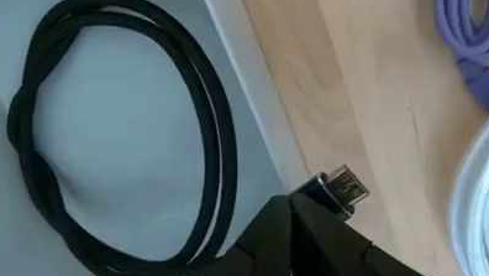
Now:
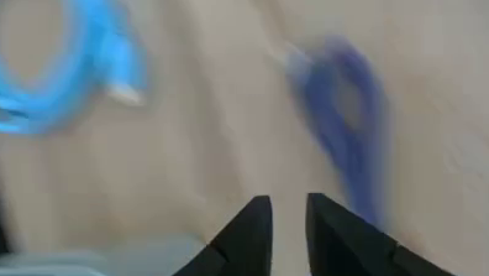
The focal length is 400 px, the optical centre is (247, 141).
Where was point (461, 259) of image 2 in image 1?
out of view
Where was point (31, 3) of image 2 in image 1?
out of view
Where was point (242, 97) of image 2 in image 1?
out of view
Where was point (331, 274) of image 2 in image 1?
on the gripper
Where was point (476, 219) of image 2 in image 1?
out of view
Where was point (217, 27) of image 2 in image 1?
out of view
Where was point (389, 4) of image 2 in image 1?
out of view
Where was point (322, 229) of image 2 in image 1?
on the gripper
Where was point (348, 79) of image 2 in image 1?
out of view
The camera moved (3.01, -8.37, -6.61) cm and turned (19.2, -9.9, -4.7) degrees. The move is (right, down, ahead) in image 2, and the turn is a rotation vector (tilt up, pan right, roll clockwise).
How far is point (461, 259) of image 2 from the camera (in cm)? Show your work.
Same point in image 1: out of view, so can't triangulate
Depth ~ 18.4 cm
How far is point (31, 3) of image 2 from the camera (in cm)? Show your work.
Same point in image 1: out of view, so can't triangulate
Depth ~ 26.7 cm
